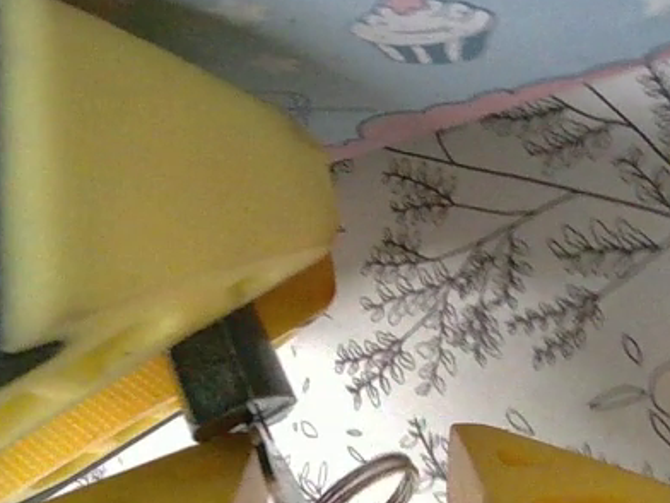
Input: Which one's further back, the spot at pixel (452, 440) or the spot at pixel (440, 315)?
a) the spot at pixel (452, 440)
b) the spot at pixel (440, 315)
Output: b)
Input: Which one's further back, the spot at pixel (493, 221) or the spot at pixel (272, 404)?
a) the spot at pixel (272, 404)
b) the spot at pixel (493, 221)
Output: b)
Input: Could you work out the distance between the spot at pixel (440, 315) and the spot at pixel (223, 120)?
a) 0.8 in
b) 2.9 in
c) 1.5 in
d) 5.8 in
Output: b)
Input: what is distance of the spot at pixel (592, 498) to the camera
a) 5.1 in
b) 2.9 in
c) 1.6 in
d) 9.2 in
Output: b)
